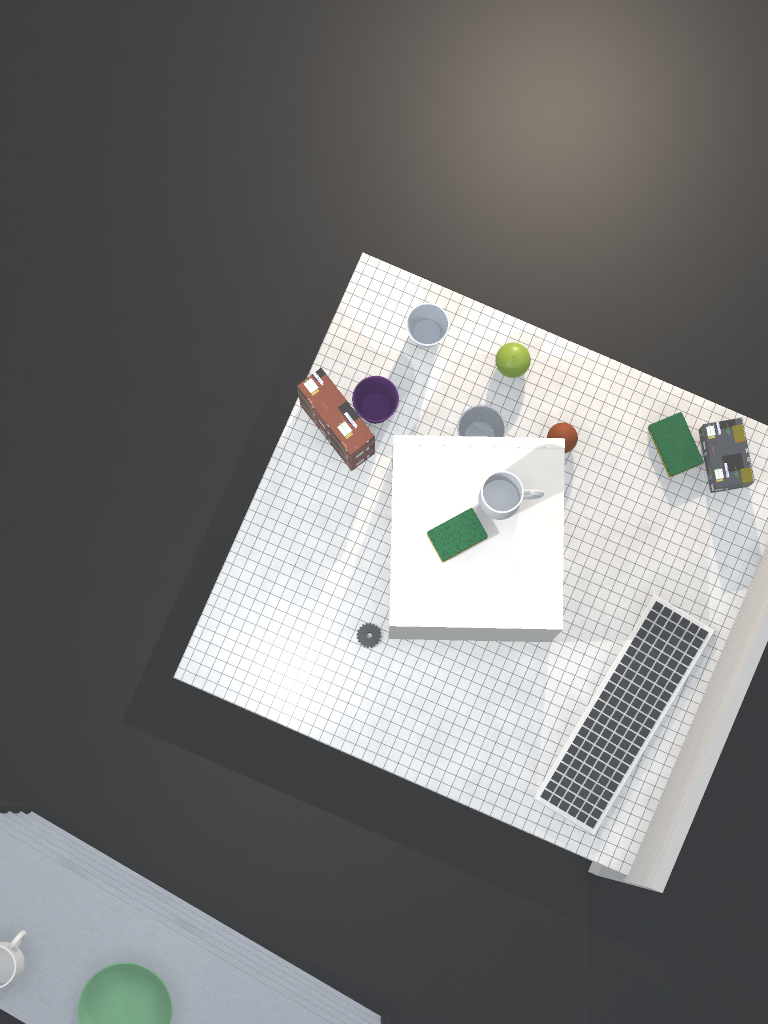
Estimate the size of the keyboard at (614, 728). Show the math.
Real span ≈ 43.2 cm
Opposite edges: (563, 816), (684, 612)
Span in pixels = √((684 − 563)² + (816 − 612)²) = 237 px
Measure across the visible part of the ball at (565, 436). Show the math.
Real span ≈ 5.3 cm
Opposite edges: (553, 426), (575, 445)
Span in pixels = √((575 − 553)² + (445 − 426)²) = 29 px
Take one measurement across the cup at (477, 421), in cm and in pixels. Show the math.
Real span ≈ 8.3 cm
Opposite edges: (459, 421), (504, 421)
Span in pixels = 504 − 459 = 45 px
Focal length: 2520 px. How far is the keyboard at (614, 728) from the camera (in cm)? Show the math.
Depth = focal length × real span / span in pixels = 2520 × 43.2 / 237 = 459.3 cm
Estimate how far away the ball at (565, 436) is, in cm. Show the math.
Depth = focal length × real span / span in pixels = 2520 × 5.3 / 29 = 460.6 cm
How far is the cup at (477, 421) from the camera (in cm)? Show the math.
Depth = focal length × real span / span in pixels = 2520 × 8.3 / 45 = 464.8 cm
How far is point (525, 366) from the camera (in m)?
4.615
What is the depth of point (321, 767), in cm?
537.7
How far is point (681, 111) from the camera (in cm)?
555.2
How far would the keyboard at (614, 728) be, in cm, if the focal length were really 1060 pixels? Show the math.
Depth = focal length × real span / span in pixels = 1060 × 43.2 / 237 = 193.2 cm
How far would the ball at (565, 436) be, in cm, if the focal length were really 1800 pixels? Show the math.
Depth = focal length × real span / span in pixels = 1800 × 5.3 / 29 = 329.0 cm
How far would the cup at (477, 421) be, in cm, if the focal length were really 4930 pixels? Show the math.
Depth = focal length × real span / span in pixels = 4930 × 8.3 / 45 = 909.3 cm
